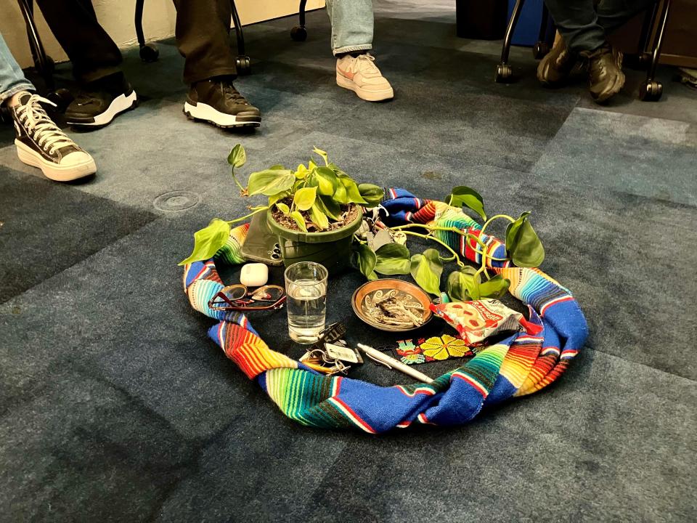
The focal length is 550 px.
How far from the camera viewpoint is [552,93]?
2023mm

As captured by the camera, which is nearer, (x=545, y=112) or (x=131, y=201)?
(x=131, y=201)

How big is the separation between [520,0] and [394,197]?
4.16 ft

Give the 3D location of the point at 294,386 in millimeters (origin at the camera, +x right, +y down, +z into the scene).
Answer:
(-73, 169, 746)

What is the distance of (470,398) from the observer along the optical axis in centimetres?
72

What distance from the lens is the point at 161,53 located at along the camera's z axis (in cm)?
248

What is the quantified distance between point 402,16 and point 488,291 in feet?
9.19

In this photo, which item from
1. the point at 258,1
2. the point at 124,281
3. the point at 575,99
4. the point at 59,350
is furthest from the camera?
the point at 258,1

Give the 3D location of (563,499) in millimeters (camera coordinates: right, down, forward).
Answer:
(247, 274, 634)

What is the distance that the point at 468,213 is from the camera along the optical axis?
125 cm

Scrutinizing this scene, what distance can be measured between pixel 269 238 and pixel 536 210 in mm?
625

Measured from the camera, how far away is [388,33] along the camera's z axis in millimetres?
2850

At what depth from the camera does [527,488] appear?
65 cm

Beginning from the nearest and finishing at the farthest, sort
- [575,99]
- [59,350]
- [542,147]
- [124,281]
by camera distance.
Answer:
[59,350], [124,281], [542,147], [575,99]

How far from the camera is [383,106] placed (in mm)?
1919

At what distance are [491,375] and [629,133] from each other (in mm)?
1279

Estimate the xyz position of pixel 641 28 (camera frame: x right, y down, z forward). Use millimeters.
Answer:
(1193, -948, 2242)

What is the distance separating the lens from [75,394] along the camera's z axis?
772 millimetres

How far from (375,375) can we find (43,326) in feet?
1.81

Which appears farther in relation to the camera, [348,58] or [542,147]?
[348,58]

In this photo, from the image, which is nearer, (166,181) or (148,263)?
(148,263)

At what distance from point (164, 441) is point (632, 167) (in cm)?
135

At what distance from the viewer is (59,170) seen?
53.0 inches
